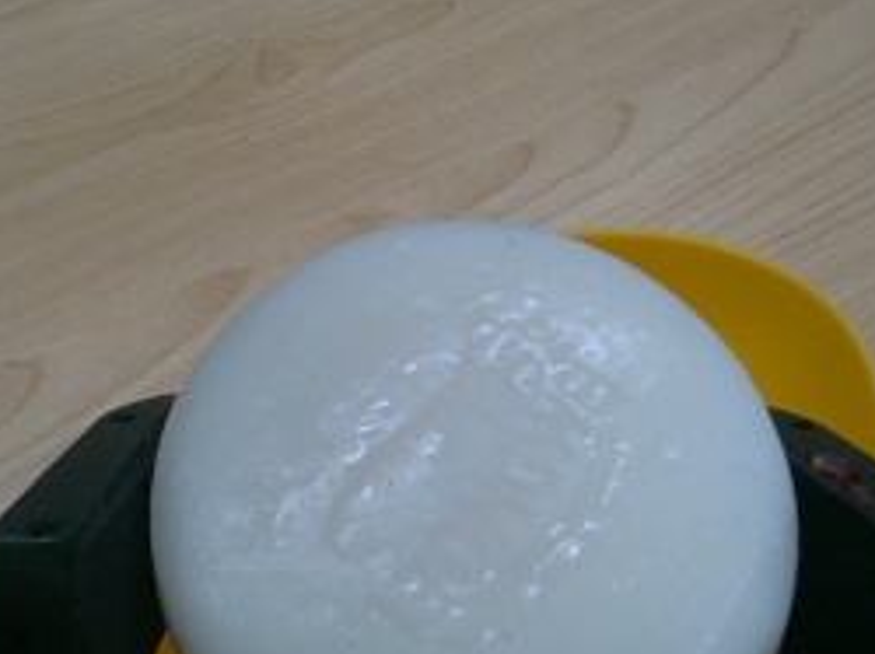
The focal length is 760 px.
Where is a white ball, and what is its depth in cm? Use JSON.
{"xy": [474, 515], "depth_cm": 7.0}
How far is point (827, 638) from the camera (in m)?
0.08
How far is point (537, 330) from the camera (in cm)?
7.6
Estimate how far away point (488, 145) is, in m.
0.20
